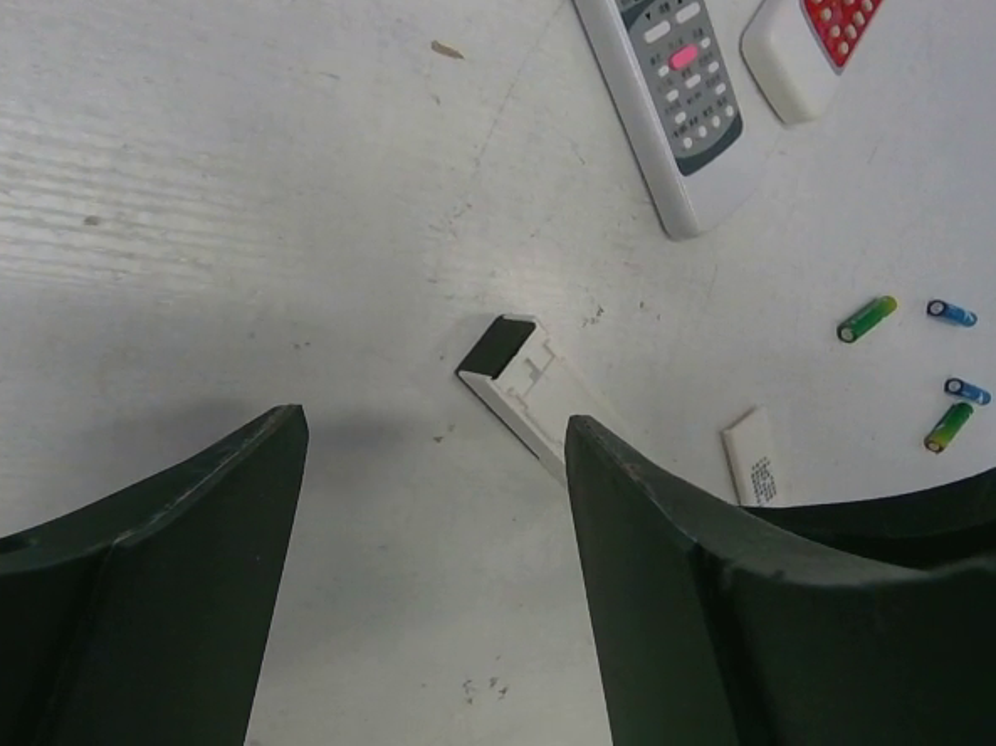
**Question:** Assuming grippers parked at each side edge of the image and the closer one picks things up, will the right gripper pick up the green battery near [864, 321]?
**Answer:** yes

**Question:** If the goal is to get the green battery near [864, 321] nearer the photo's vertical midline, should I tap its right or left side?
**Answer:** right

